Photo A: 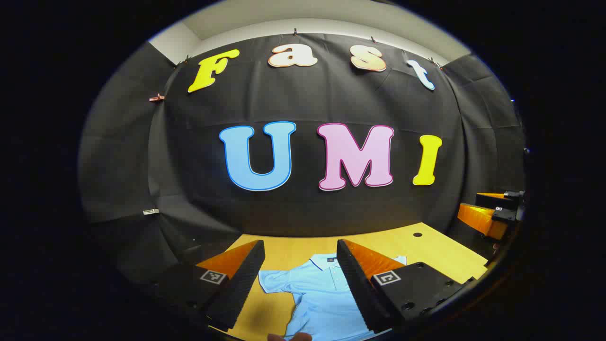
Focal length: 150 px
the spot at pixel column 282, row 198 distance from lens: 66.9 centimetres
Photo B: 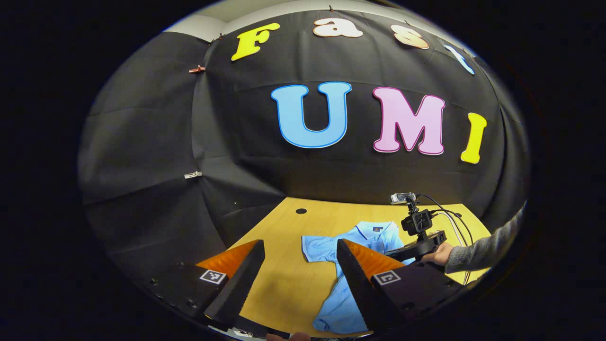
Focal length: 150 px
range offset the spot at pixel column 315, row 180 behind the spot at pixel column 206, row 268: 67.1 centimetres
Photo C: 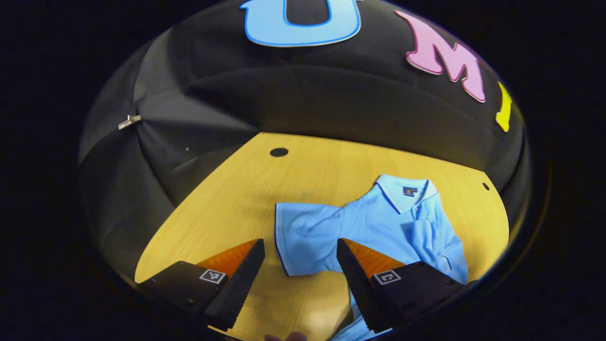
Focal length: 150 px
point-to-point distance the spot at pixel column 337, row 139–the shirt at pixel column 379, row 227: 35.7 centimetres
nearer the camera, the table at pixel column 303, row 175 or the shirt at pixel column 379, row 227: the shirt
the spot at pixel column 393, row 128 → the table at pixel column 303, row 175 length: 32.4 centimetres
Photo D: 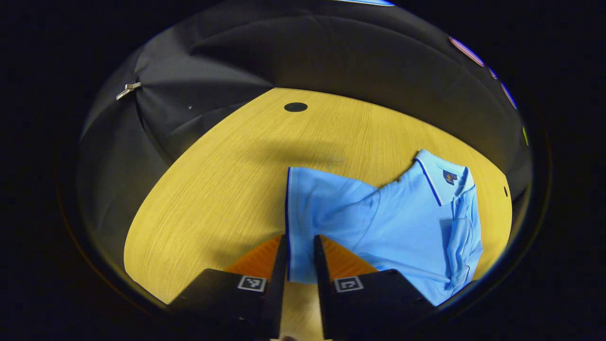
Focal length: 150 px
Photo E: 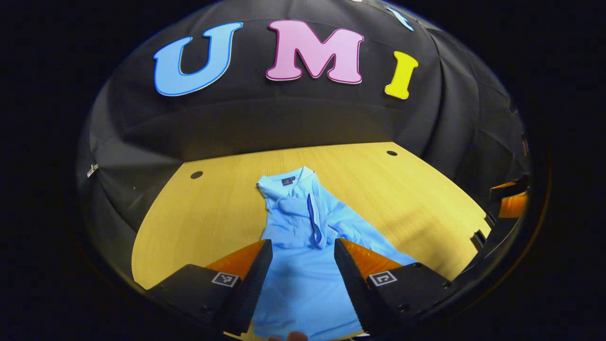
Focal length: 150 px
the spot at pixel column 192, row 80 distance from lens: 30.6 centimetres
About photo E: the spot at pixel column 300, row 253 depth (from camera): 23.3 centimetres
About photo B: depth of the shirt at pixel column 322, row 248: 45.0 centimetres
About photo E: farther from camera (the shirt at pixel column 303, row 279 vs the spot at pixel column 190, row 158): the spot at pixel column 190, row 158
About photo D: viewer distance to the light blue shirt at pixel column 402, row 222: 14.8 centimetres
